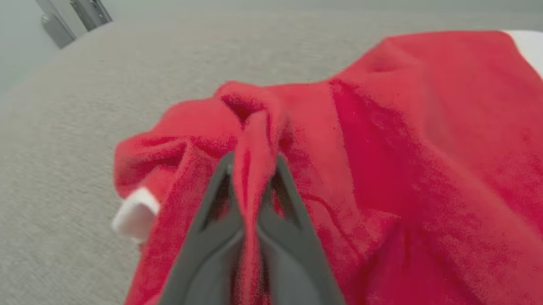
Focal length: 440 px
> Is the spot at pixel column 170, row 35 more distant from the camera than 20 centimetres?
Yes.
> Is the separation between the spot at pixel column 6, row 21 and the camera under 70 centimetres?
No.
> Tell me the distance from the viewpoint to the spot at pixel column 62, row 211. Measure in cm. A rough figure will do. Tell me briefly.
Depth: 28 centimetres.
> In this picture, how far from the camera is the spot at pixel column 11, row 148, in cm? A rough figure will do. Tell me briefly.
Depth: 36 centimetres.
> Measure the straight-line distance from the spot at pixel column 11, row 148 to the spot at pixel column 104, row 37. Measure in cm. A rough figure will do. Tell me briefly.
I'd say 18 centimetres.
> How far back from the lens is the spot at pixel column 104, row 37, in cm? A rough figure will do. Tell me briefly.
Roughly 48 centimetres from the viewpoint.
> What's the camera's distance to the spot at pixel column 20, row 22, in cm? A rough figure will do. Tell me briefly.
97 centimetres.
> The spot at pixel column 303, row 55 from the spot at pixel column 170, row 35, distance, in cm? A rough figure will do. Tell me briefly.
It comes to 16 centimetres.
